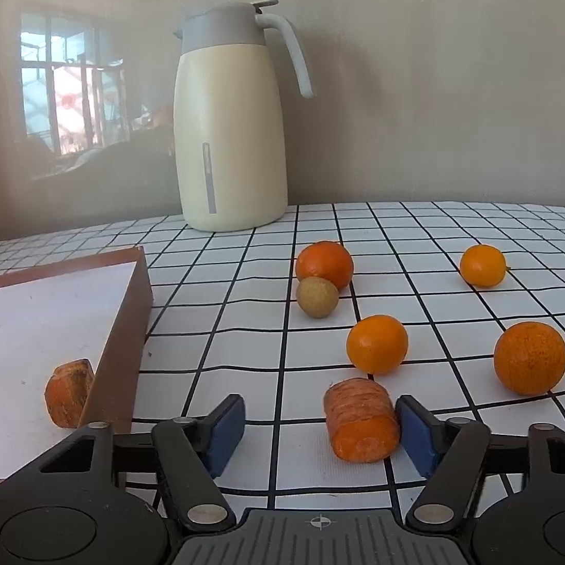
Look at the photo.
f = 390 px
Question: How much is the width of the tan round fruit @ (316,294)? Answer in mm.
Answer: around 27 millimeters

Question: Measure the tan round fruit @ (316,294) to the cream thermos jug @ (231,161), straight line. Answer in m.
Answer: around 0.228 meters

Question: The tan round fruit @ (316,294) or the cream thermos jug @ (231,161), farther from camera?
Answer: the cream thermos jug

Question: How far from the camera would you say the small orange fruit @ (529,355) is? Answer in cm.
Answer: around 16.4 centimeters

